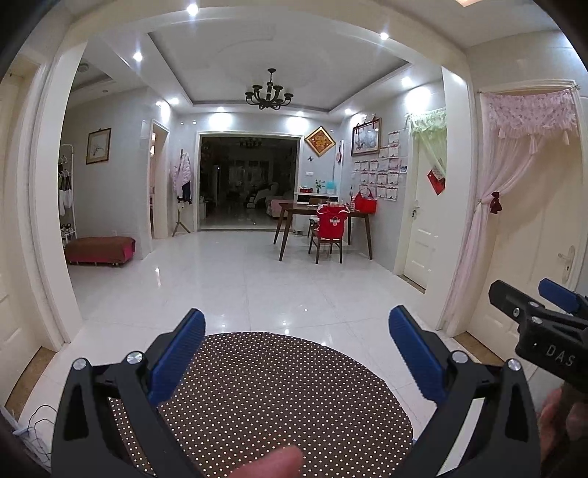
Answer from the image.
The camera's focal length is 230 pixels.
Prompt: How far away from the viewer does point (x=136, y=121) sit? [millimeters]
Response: 2361 mm

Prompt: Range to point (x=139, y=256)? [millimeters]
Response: 2872 mm

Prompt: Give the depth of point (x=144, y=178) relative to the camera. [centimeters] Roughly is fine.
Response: 283 cm

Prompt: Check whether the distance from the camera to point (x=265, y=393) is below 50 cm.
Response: Yes

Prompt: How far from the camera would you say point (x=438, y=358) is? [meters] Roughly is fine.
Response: 0.07 m

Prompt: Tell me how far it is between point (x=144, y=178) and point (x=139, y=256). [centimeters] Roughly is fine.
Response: 121 cm

